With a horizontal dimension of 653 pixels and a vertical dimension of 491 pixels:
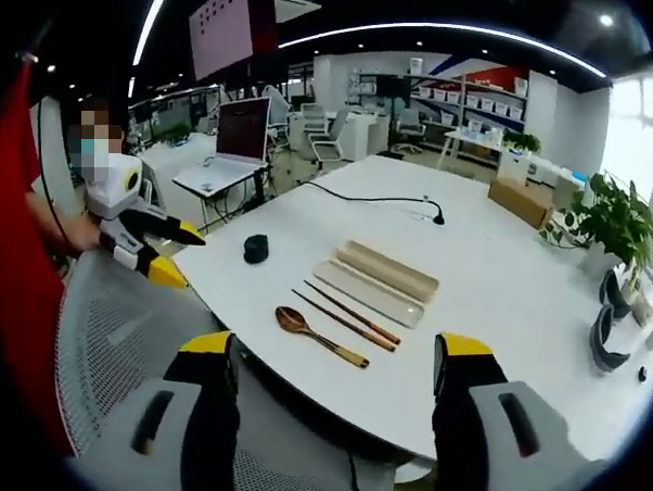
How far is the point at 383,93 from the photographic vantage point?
373.3 centimetres

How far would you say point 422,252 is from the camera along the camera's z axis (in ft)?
1.775

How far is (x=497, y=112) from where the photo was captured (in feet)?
12.298

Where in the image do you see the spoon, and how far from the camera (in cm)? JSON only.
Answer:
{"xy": [317, 335], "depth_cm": 36.1}

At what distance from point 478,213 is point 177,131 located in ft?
10.761

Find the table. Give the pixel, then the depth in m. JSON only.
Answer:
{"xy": [514, 306], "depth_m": 0.369}

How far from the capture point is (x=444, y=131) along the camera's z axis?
4.768m

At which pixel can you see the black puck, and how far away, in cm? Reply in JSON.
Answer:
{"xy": [257, 248], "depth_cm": 52.5}

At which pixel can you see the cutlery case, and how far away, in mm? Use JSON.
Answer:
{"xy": [368, 292], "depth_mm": 439}

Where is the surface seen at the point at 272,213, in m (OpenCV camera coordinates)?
(-0.173, -0.102, 0.719)

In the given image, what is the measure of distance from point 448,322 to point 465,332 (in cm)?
4.2

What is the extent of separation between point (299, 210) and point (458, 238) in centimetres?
49.8

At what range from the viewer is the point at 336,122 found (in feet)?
9.279

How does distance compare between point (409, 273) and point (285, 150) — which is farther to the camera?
point (285, 150)

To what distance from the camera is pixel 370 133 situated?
402.1 centimetres

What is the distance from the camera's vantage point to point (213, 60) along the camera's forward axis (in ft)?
1.830

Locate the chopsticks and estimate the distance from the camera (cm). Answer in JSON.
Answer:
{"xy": [350, 315], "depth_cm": 40.4}

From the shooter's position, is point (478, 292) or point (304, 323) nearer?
point (304, 323)

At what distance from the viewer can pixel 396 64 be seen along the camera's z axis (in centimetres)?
476.0

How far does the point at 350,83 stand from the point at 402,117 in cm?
234.8

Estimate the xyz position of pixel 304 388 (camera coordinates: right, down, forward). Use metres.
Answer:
(-0.034, 0.213, 0.292)

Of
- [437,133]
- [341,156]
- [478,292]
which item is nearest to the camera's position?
[478,292]
